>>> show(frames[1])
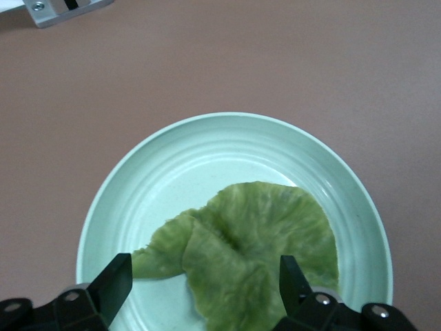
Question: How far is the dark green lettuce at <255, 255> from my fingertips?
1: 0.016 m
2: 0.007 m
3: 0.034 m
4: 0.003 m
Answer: 3

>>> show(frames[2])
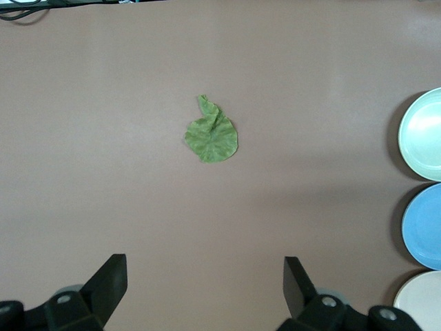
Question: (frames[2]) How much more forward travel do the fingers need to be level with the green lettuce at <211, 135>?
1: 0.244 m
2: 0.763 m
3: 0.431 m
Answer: 3

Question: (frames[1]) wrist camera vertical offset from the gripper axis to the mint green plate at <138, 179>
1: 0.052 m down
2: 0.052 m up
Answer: 2

